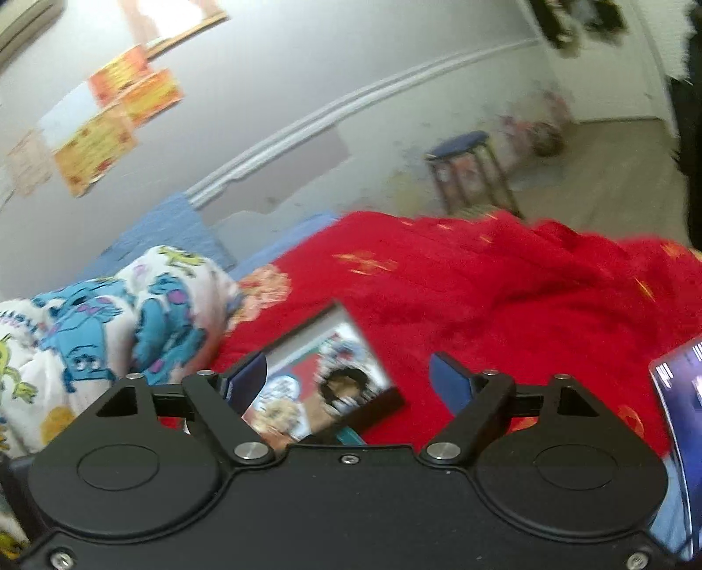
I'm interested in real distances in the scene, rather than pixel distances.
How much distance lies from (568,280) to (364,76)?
1.509 meters

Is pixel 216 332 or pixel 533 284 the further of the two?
pixel 216 332

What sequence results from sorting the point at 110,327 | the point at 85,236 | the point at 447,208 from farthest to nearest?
the point at 447,208, the point at 85,236, the point at 110,327

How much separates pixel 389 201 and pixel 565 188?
96.7 cm

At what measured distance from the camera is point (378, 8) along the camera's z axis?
4.422 feet

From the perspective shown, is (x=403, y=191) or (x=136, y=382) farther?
(x=403, y=191)

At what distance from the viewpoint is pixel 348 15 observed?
51.30 inches

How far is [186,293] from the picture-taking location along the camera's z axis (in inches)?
24.30

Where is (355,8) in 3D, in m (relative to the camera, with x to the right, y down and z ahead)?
(0.035, -1.421, 1.306)

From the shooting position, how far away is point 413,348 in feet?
1.235

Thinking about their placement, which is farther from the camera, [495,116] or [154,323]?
[495,116]

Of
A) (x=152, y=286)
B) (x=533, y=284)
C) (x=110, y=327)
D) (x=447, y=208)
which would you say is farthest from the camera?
(x=447, y=208)

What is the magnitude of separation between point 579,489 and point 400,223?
2.438 feet

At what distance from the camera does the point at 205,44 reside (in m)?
1.097

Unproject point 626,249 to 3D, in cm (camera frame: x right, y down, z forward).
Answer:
(30.8, -2.9, 26.4)

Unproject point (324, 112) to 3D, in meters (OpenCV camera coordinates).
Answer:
(-0.116, -0.756, 1.382)

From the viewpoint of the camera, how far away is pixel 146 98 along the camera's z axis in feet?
3.479

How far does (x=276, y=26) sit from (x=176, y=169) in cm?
82.8

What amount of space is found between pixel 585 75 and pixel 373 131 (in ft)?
6.558

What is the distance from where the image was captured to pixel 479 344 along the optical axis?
330 mm

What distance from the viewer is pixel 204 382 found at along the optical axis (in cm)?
8.4

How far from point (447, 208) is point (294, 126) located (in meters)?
0.835

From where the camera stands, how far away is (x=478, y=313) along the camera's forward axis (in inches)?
14.29
